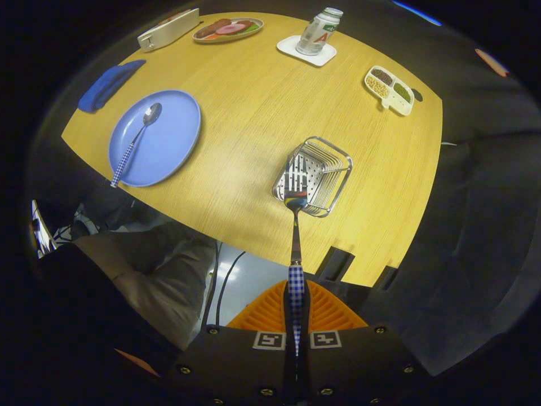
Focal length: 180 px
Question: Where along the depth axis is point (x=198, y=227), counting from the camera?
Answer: roughly 30 cm

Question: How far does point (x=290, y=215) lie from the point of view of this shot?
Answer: roughly 32 cm

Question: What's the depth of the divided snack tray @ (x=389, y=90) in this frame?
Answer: roughly 30 cm

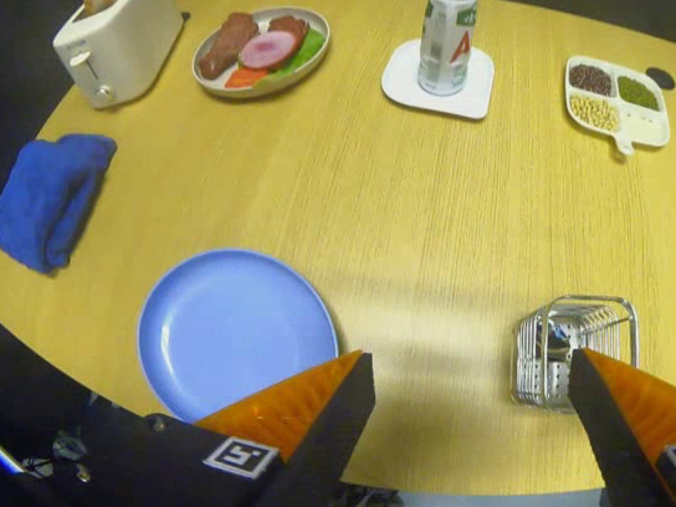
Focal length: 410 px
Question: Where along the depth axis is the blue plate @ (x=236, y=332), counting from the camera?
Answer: roughly 37 cm

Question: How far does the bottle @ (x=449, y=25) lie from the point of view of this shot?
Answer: roughly 34 cm

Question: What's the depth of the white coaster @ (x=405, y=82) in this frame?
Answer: roughly 46 cm

